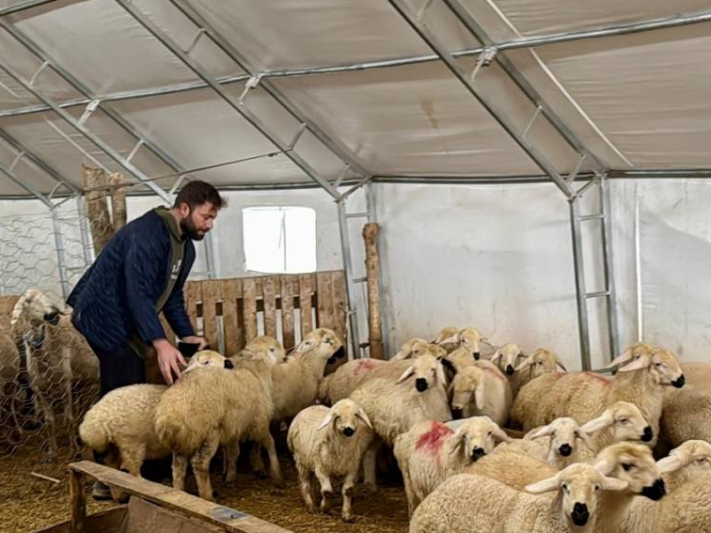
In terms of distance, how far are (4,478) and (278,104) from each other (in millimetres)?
4015

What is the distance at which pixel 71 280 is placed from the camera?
563 inches

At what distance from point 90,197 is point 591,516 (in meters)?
5.93

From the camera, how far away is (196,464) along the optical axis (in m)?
6.32

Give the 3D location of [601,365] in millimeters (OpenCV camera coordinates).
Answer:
(2015, 809, 7506)

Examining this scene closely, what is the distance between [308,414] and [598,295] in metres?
2.56

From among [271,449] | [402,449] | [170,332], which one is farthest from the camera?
[170,332]

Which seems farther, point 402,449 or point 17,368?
point 17,368

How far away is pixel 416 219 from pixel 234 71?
86.8 inches

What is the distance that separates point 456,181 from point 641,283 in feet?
7.05

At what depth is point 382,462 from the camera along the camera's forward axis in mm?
6881

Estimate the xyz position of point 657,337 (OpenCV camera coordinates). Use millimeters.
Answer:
(2319, 549, 7007)

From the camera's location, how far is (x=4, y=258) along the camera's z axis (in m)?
15.9

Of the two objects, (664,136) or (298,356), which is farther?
(298,356)

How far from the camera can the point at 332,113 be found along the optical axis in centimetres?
829

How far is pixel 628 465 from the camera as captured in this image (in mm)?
3824

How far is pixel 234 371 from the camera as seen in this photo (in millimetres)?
6783

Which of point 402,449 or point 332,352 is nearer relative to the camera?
point 402,449

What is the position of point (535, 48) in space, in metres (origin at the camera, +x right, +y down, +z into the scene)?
(1.17, -1.42, 5.97)

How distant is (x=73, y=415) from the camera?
878 centimetres

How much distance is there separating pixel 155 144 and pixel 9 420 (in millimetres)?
3450

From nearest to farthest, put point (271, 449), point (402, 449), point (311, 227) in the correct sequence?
point (402, 449) < point (271, 449) < point (311, 227)

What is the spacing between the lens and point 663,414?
239 inches
